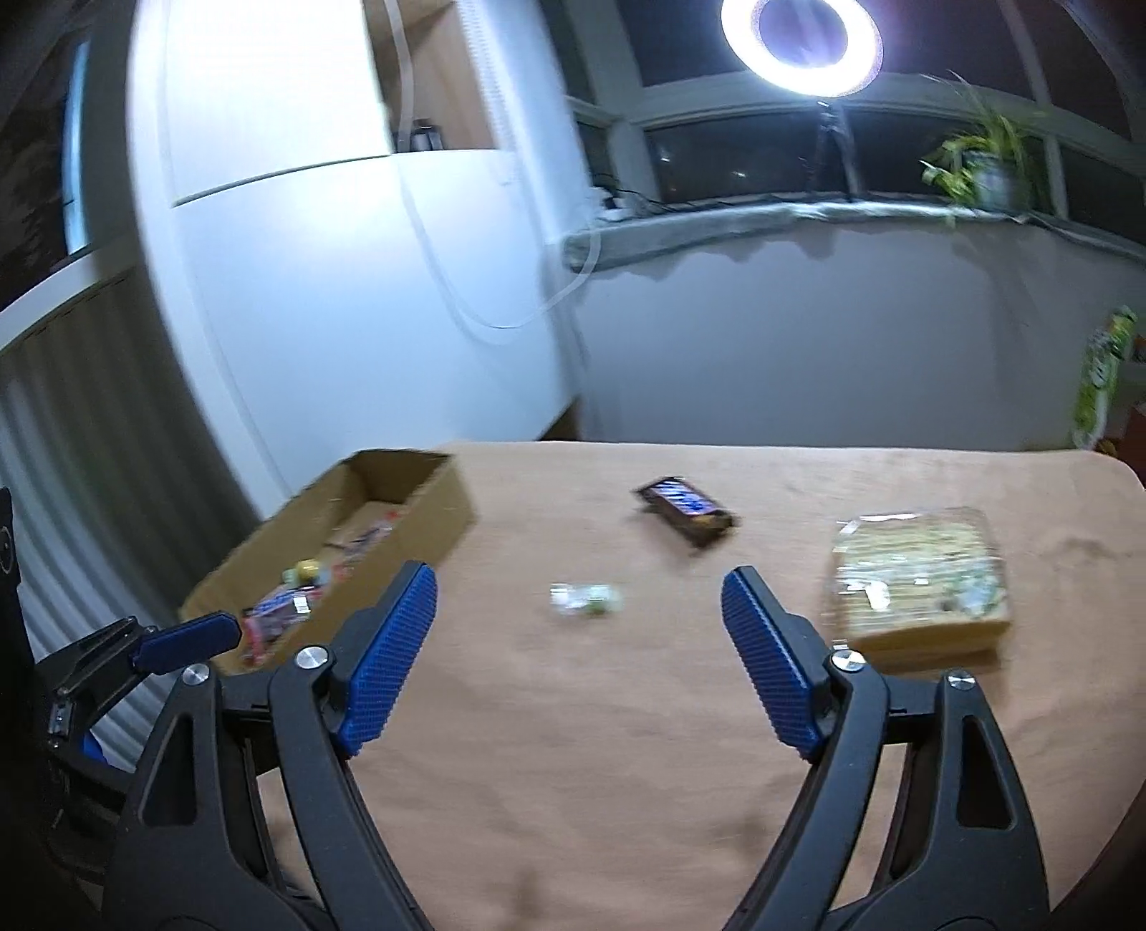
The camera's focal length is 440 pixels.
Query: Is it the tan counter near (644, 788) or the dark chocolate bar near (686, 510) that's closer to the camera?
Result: Of the tan counter near (644, 788) and the dark chocolate bar near (686, 510), the camera is closer to the tan counter.
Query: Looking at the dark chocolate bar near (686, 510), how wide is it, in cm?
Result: A gripper closing on the dark chocolate bar near (686, 510) needs an opening of about 3 centimetres.
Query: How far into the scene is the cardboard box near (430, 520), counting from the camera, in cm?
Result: Along the camera's viewing axis, the cardboard box near (430, 520) is 33 centimetres out.
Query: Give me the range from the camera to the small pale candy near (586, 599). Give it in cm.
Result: The distance between the camera and the small pale candy near (586, 599) comes out to 28 centimetres.
